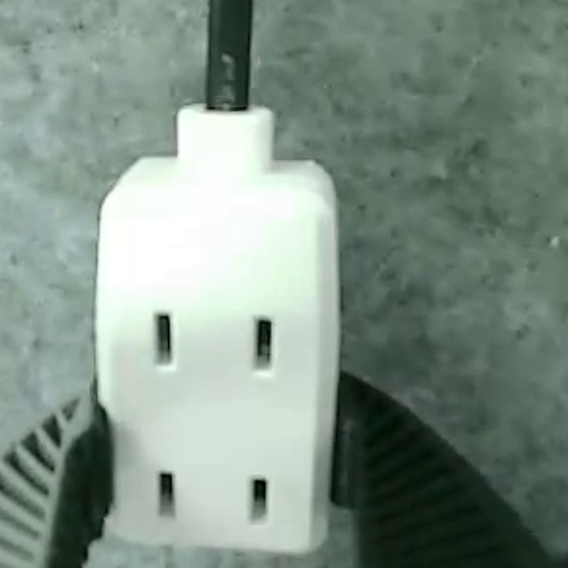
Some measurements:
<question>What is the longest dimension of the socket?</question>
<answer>2.2 inches</answer>
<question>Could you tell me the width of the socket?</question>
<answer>1.2 inches</answer>
